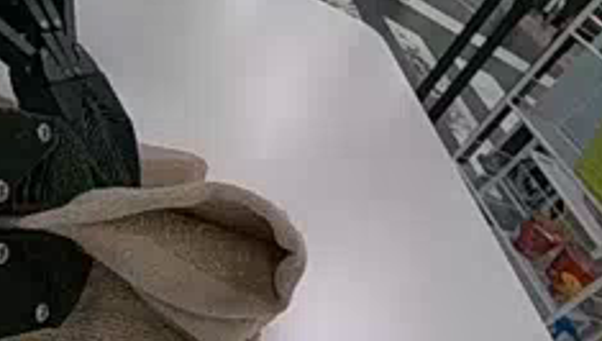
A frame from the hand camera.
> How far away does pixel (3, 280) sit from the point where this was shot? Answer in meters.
0.154
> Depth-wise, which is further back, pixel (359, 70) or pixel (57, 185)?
pixel (359, 70)
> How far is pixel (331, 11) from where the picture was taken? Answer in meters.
0.910
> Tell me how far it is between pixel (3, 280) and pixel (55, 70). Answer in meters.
0.185
